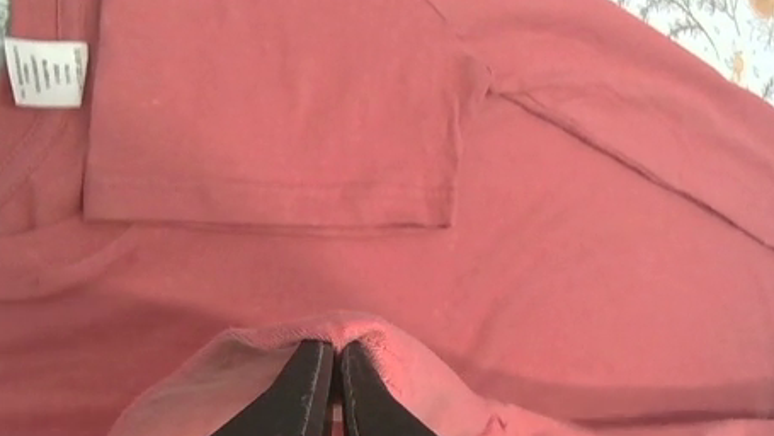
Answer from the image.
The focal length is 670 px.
> How wide does the hand have to open to take the small white neck tag near [48, 70]?
3 centimetres.
> Checking: how far is the small white neck tag near [48, 70] from my camera right now?
Options: 18 centimetres | 39 centimetres | 26 centimetres
26 centimetres
